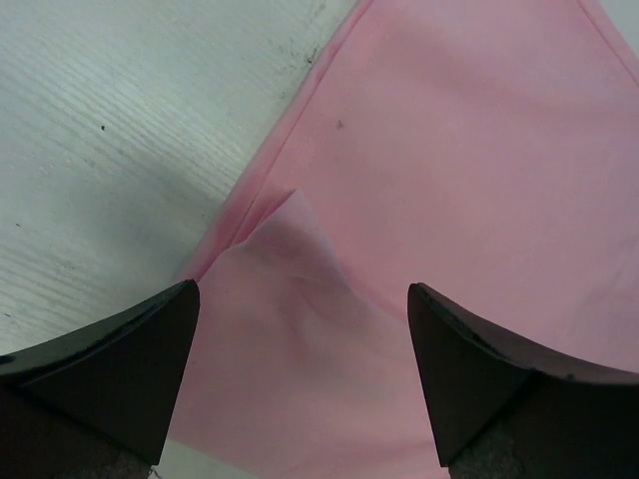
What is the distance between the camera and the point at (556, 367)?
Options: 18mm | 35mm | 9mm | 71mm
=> 71mm
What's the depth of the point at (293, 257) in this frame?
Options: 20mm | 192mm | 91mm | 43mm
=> 192mm
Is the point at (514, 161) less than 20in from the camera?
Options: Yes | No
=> Yes
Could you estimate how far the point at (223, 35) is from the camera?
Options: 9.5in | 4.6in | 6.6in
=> 6.6in
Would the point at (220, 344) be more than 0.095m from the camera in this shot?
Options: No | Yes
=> Yes
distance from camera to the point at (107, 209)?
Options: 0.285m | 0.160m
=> 0.160m
